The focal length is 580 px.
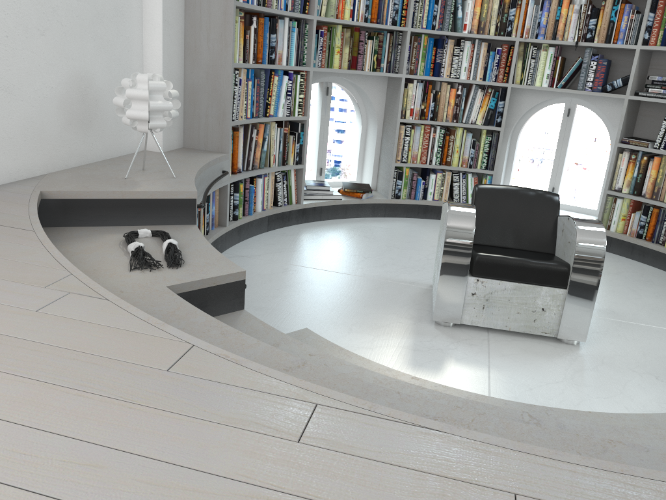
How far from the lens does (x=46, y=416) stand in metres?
1.08

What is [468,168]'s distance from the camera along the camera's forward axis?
527 centimetres

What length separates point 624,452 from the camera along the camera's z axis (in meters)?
1.41

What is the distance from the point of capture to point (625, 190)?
4711 millimetres

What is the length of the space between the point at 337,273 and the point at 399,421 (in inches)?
106

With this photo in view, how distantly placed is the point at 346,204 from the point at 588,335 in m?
2.44

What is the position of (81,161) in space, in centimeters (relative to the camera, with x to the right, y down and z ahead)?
(-138, -39, 316)

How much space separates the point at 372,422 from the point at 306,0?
385 centimetres

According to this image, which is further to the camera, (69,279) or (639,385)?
(639,385)

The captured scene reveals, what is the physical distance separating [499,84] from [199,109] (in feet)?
8.69

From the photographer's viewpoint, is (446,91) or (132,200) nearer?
(132,200)

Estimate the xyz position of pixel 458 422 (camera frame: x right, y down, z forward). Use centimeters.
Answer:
(32, 48, 147)

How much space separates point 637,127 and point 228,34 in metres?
3.46

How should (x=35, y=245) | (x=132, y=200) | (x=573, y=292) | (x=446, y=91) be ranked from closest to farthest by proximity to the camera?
(x=35, y=245)
(x=132, y=200)
(x=573, y=292)
(x=446, y=91)

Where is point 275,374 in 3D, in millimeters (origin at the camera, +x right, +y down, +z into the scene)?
(-129, 318, 1291)

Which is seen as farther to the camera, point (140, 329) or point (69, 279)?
point (69, 279)

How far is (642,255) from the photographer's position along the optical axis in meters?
4.65

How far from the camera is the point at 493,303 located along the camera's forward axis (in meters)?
3.12

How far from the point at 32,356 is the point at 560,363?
2474 mm

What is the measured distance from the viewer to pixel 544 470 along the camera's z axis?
1.06 metres

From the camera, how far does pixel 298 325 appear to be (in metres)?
3.07

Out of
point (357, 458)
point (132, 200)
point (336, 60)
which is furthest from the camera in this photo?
point (336, 60)

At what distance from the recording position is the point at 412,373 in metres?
2.70
